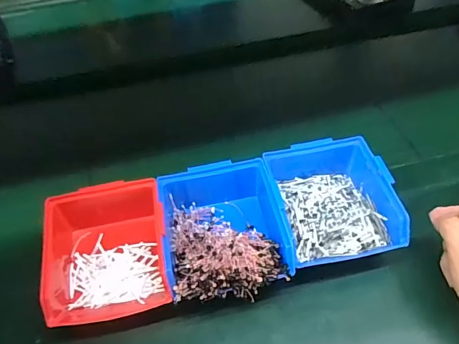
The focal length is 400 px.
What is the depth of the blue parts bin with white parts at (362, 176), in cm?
45.8
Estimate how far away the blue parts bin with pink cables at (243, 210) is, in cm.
43.6
